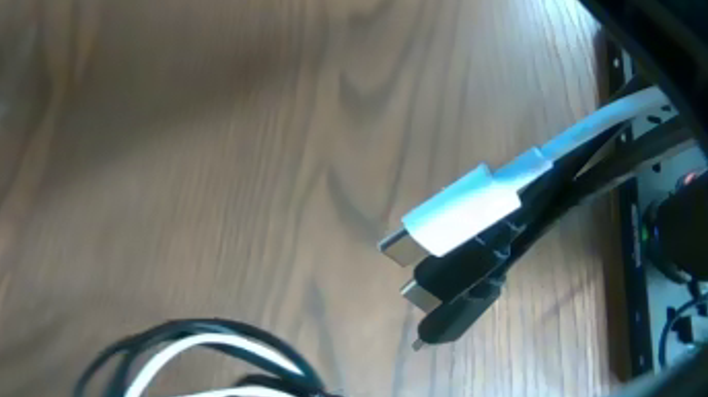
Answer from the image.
Q: What distance separates the surface at <48, 381> from the camera? (Unit: centimeters) Round it. Just the number.
A: 36
Q: Depth check: is the surface at <527, 120> in front of the surface at <282, 204> from the camera's point of view?
A: no
Q: how far is the surface at <527, 120> from the surface at <138, 87> in real life
(Unit: centimeters) Round it. Just the number.
A: 28
Q: please estimate depth for the surface at <678, 194>
(Unit: centimeters) Round it. Just the number.
A: 42
Q: What depth would a depth sensor at the camera report for the surface at <138, 87>? (Unit: centimeters) Round it. Just the number.
A: 45
Q: Please estimate how far the surface at <33, 219> lies from the surface at <678, 194>. (Unit: centimeters) Round it. Just the number.
A: 39
